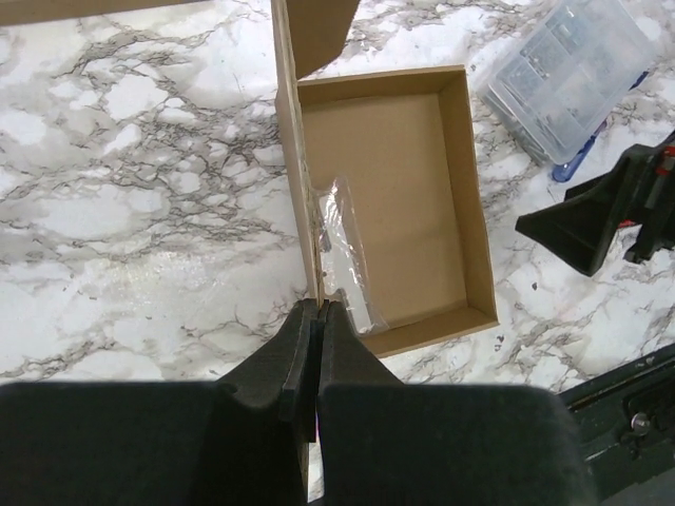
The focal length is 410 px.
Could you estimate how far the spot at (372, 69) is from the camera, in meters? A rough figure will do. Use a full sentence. Looking through the camera, the spot at (372, 69) is about 0.47 m away.
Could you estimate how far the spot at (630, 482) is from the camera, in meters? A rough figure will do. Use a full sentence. Looking through the camera, the spot at (630, 482) is about 0.54 m away.
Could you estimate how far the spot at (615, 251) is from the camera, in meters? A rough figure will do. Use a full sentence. Looking through the camera, the spot at (615, 251) is about 0.54 m away.
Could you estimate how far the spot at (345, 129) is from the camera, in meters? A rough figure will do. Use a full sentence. Looking through the camera, the spot at (345, 129) is about 0.44 m away.
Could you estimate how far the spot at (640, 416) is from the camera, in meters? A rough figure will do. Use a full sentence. Looking through the camera, the spot at (640, 416) is about 0.54 m away.
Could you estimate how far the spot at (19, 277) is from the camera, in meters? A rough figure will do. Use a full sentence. Looking through the camera, the spot at (19, 277) is about 0.38 m away.
